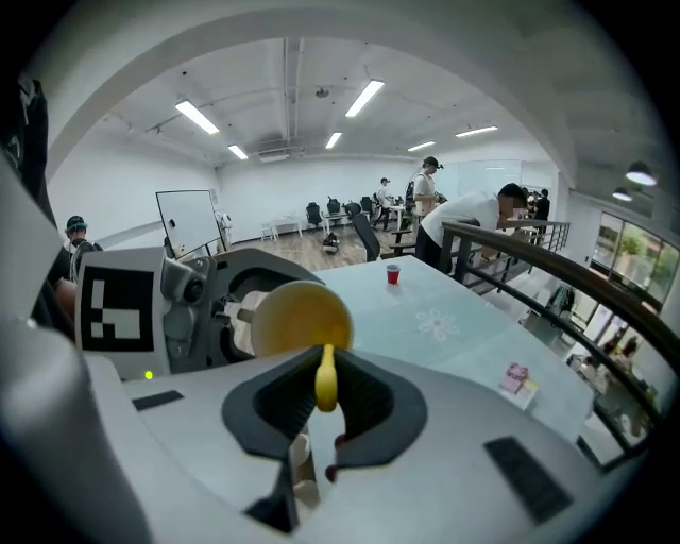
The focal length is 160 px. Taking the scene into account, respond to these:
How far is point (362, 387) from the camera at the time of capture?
7.1 cm

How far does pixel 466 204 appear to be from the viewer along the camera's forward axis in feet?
2.958

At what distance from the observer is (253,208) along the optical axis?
513.1cm

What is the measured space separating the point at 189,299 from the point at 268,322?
0.062 m

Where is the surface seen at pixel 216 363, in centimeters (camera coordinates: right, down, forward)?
(-9.4, 7.6, 10.4)

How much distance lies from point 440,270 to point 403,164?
20.393 ft

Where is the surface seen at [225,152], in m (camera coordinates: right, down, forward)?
(-3.297, -3.712, 3.800)

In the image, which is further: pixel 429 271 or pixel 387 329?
pixel 429 271

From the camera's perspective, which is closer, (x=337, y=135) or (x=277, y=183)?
(x=337, y=135)

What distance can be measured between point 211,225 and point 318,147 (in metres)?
4.361

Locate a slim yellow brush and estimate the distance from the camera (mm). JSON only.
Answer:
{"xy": [325, 381], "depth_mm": 83}

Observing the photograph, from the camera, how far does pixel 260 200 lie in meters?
5.086

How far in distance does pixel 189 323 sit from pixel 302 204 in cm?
589.2

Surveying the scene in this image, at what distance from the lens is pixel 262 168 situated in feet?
15.415

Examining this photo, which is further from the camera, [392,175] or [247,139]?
[392,175]

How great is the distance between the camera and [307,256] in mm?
3638

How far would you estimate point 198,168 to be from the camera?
3.403 metres

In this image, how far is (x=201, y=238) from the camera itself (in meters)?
2.113
